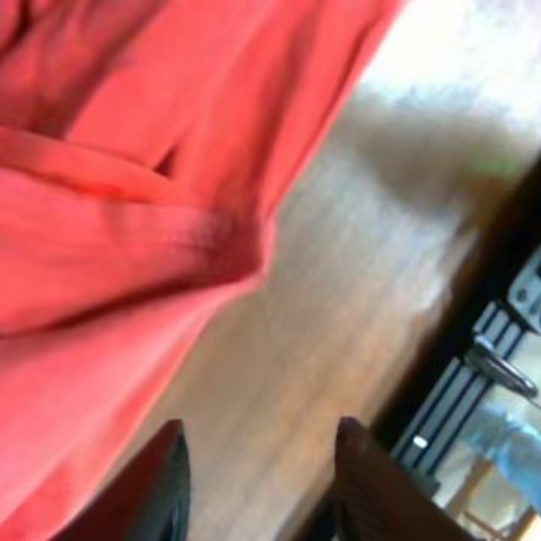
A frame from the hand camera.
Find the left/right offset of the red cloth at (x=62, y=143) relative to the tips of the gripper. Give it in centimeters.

8.2 to the left

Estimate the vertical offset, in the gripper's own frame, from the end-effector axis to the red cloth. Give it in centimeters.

3.2 up

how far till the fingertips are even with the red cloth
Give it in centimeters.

12.9

